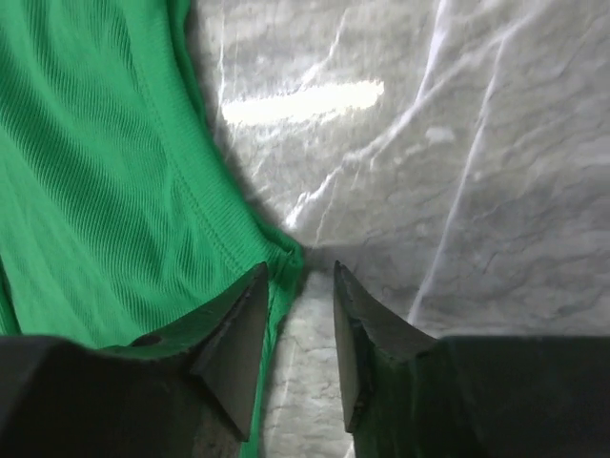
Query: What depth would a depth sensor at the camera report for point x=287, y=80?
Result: Approx. 5.4 inches
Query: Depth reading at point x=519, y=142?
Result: Approx. 4.6 inches
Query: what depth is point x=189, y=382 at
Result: Approx. 2.4 inches
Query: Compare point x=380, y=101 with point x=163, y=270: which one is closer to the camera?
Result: Point x=380, y=101
